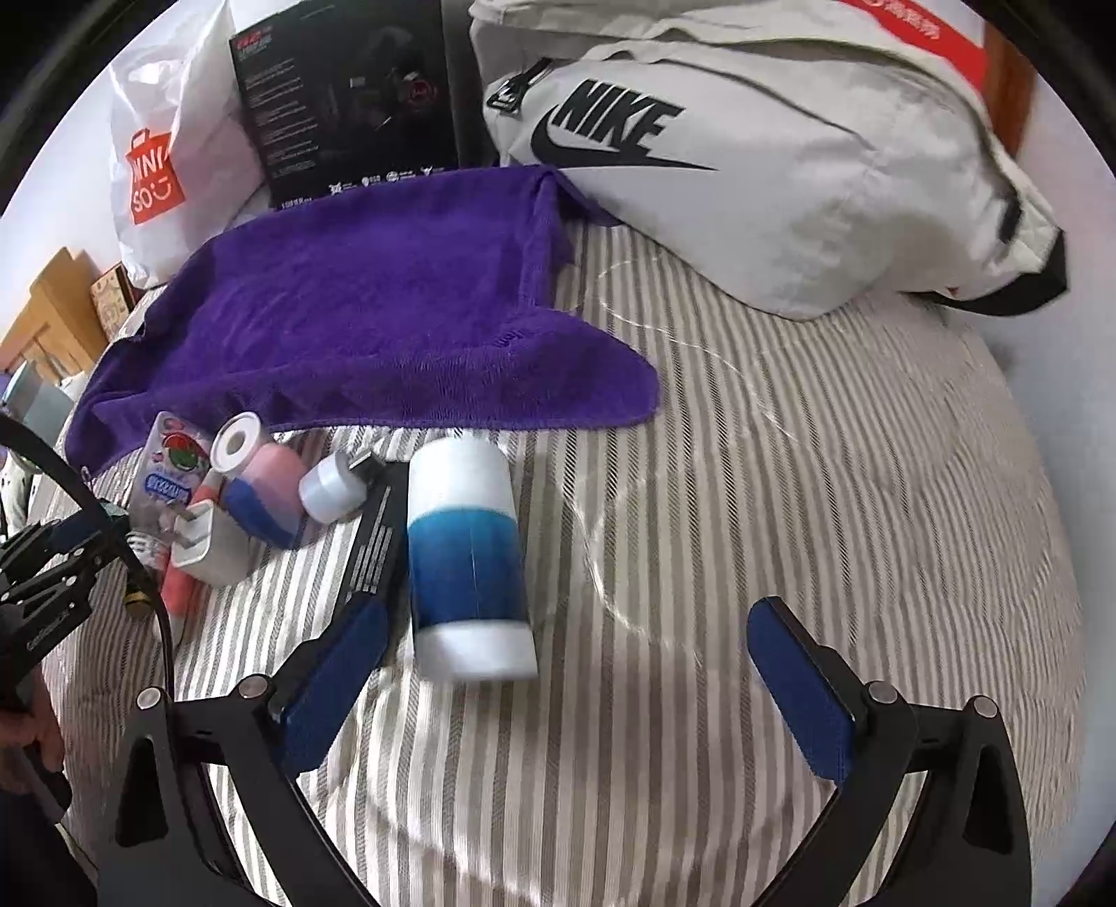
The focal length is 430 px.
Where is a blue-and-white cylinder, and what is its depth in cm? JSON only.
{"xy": [471, 625], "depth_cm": 10.6}
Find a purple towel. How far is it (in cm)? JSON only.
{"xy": [389, 303], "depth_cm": 21.7}
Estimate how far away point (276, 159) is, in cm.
25.7
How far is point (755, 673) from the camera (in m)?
0.126
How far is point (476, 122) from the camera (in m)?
0.282
